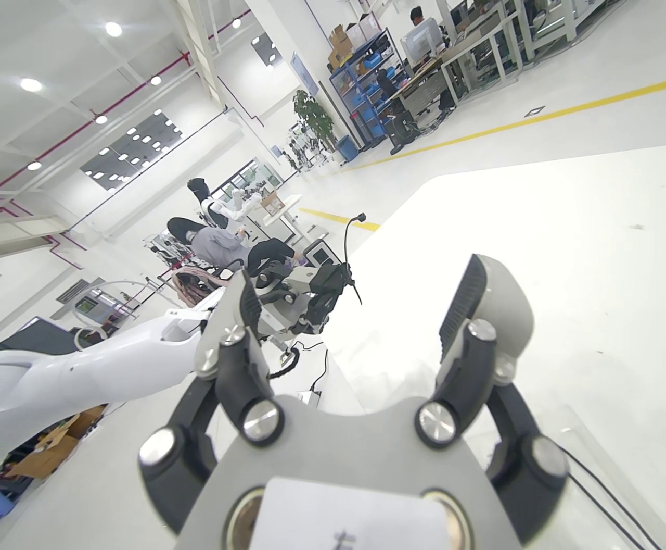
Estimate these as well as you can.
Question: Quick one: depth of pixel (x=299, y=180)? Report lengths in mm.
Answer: ~5960 mm

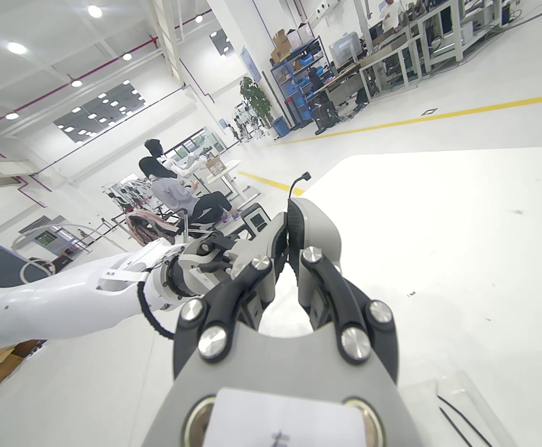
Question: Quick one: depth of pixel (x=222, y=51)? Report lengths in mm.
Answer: ~5479 mm

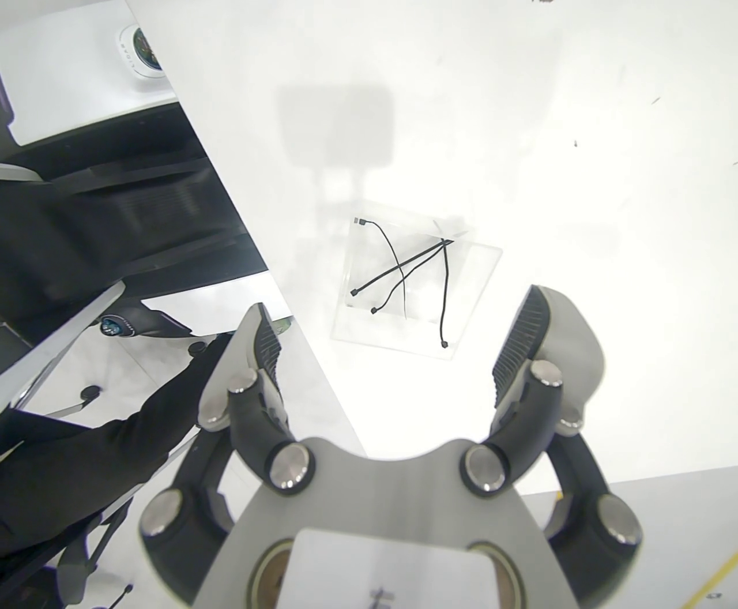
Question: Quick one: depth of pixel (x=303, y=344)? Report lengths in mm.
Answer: ~1074 mm

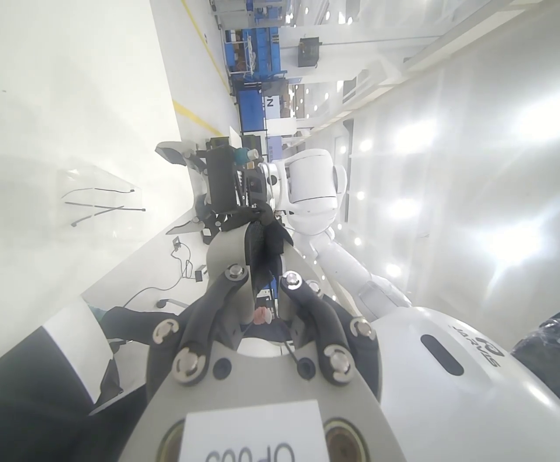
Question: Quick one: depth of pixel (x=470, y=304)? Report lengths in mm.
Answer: ~3593 mm

